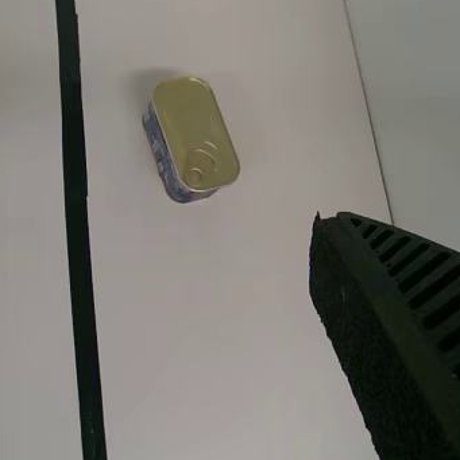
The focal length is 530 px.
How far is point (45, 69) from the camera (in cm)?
47.2
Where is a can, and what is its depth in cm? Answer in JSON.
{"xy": [184, 122], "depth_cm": 44.1}
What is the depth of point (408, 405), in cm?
7.1
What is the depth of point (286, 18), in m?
0.567
